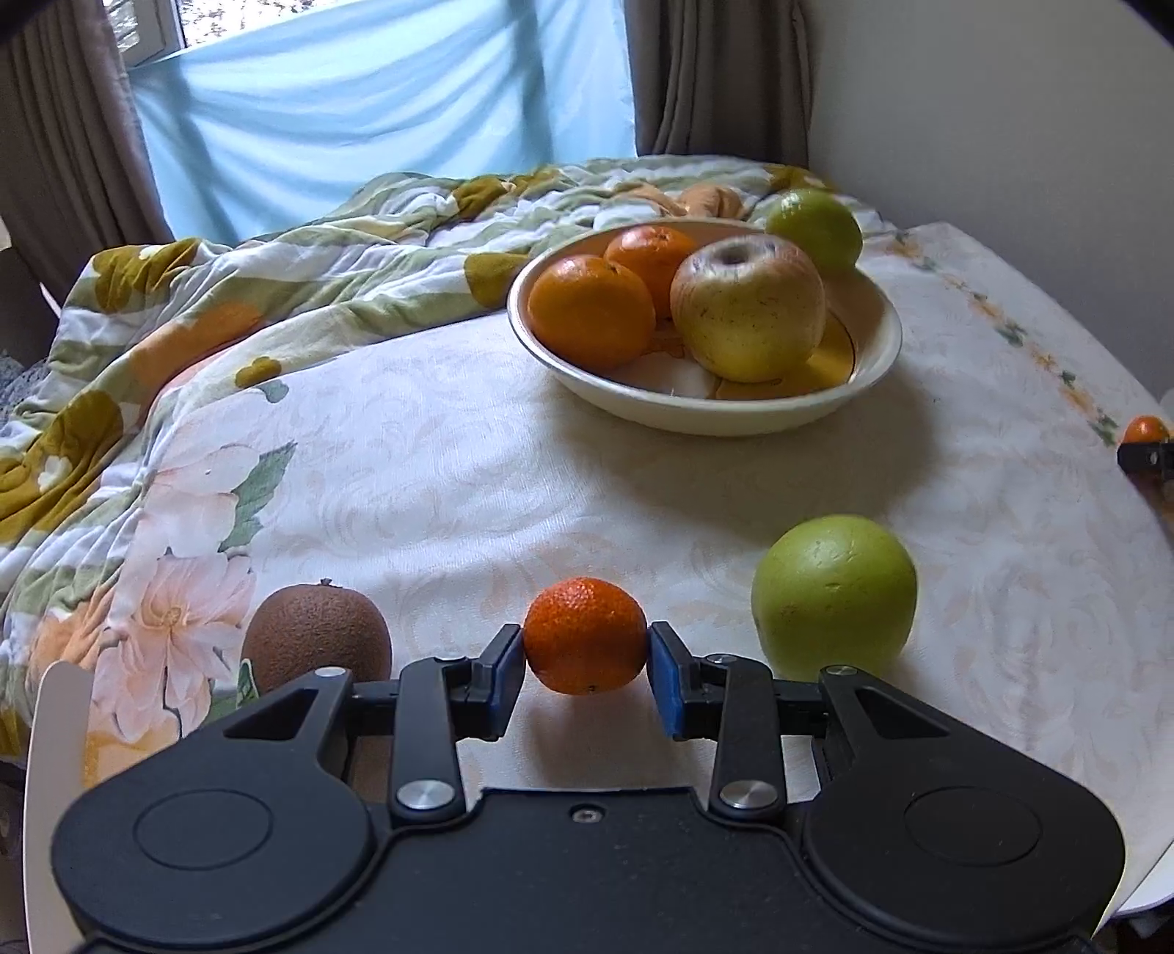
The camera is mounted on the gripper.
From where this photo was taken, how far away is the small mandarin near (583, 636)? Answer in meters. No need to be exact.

~0.13 m.

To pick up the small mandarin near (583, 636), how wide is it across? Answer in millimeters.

~31 mm.

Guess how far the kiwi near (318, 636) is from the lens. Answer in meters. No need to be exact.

~0.14 m.

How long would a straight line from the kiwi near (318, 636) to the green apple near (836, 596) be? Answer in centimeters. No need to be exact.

~14 cm.

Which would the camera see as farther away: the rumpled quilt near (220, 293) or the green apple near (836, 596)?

The rumpled quilt.

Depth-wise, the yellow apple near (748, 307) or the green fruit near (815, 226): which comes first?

The yellow apple.

